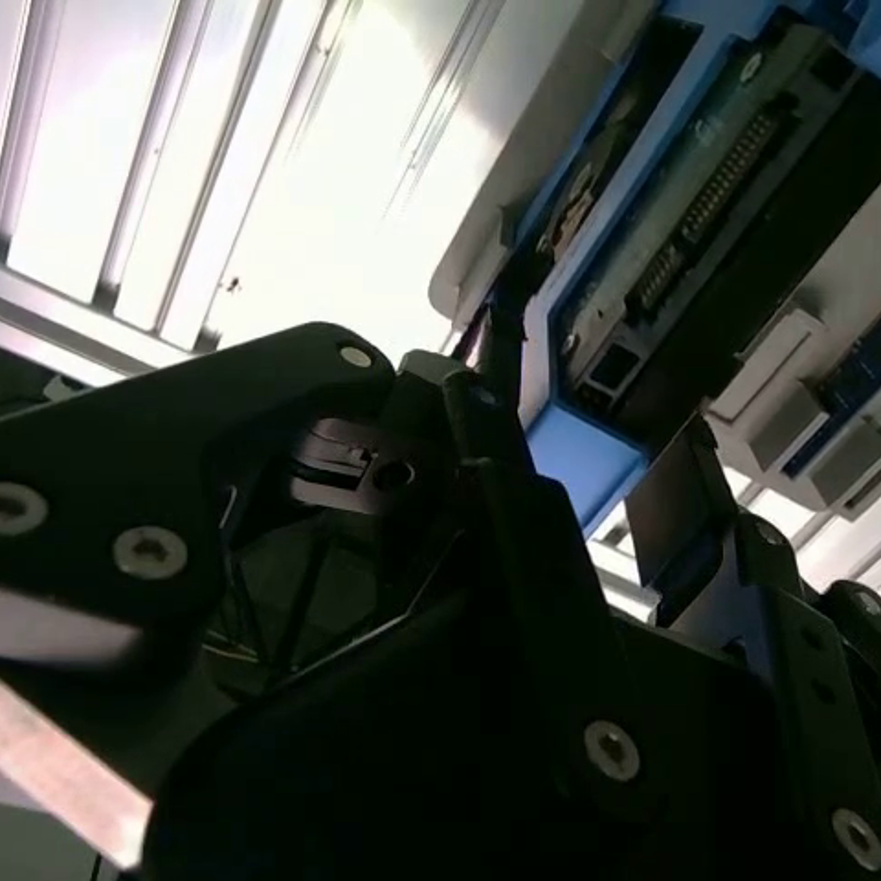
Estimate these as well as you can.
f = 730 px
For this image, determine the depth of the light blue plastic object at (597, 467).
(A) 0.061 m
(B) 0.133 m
(B) 0.133 m
